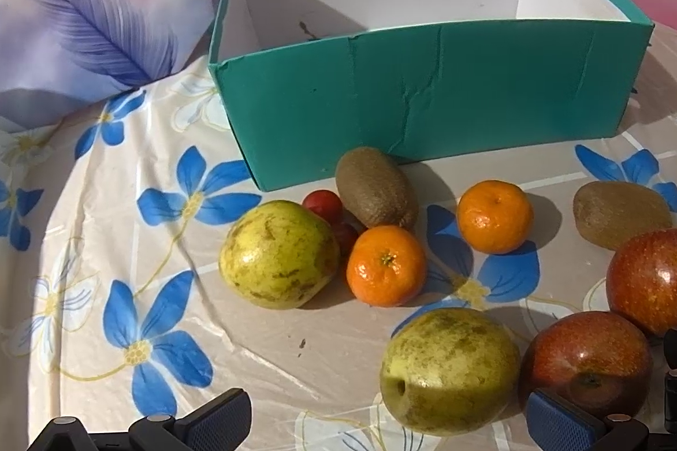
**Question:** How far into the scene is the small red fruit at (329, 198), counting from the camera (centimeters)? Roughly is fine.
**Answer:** 26 centimeters

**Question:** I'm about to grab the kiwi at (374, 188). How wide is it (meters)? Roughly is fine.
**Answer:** 0.04 meters

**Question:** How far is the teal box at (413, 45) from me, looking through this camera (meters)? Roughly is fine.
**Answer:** 0.20 meters

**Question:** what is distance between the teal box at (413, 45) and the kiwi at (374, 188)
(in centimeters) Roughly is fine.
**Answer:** 8 centimeters

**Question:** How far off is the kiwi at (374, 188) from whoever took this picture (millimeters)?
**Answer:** 238 millimeters

